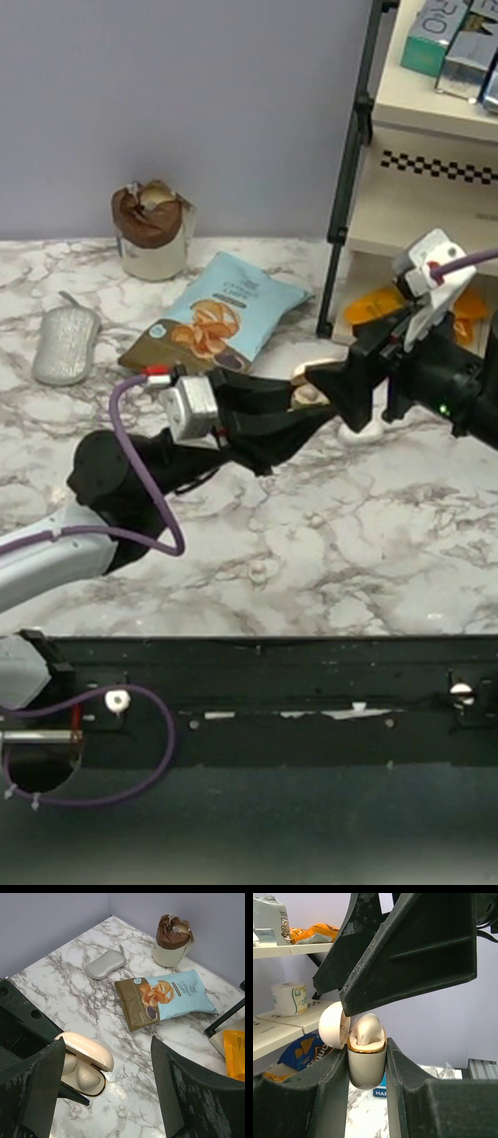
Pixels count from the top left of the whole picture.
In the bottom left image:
the lid seen at (88, 1051) from gripper fingertips (millimeters) = 16
